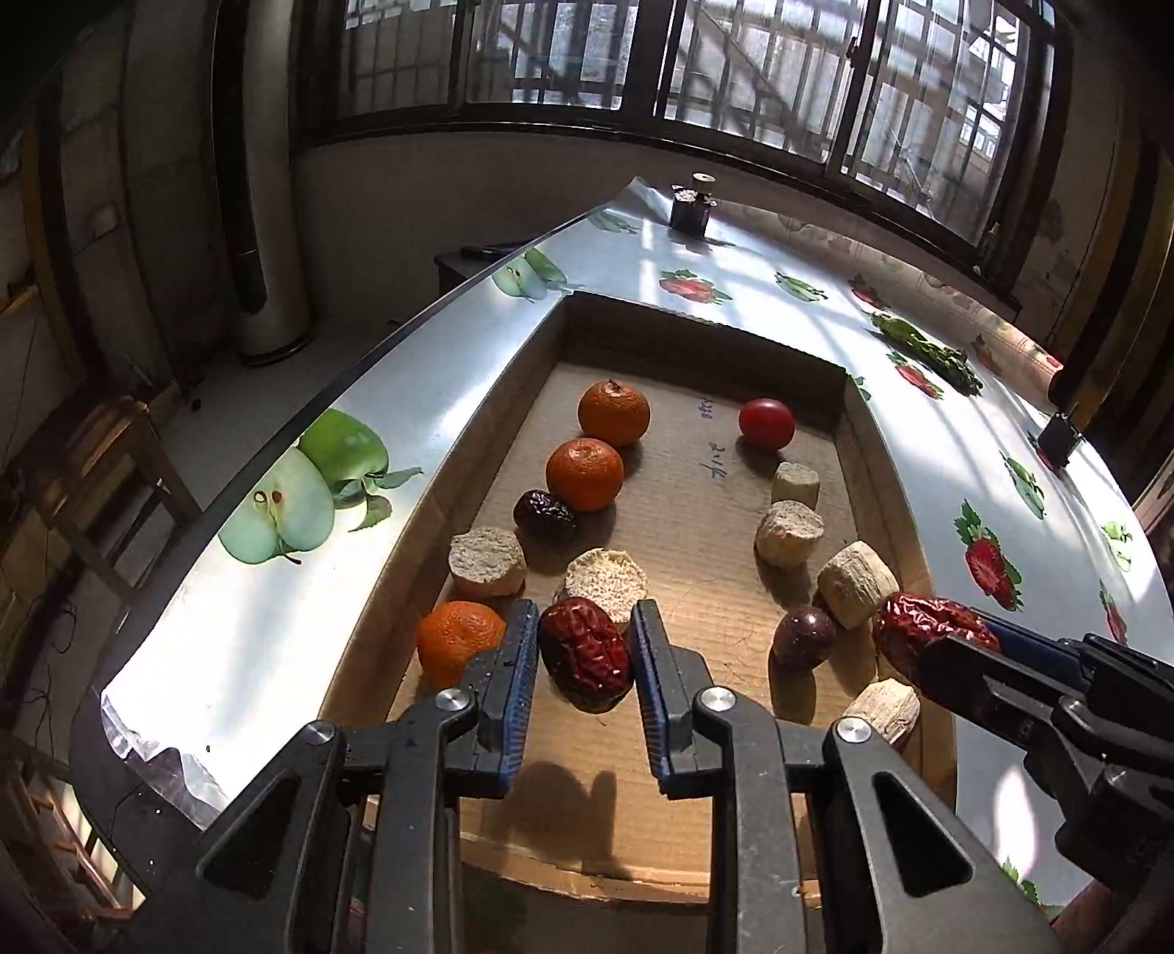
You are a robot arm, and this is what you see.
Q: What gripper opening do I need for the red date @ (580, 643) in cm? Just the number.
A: 2.1
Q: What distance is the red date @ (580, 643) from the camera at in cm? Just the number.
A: 10.8
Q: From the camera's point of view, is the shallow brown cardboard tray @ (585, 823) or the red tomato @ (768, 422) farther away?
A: red tomato
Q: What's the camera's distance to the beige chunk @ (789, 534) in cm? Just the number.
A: 17.8
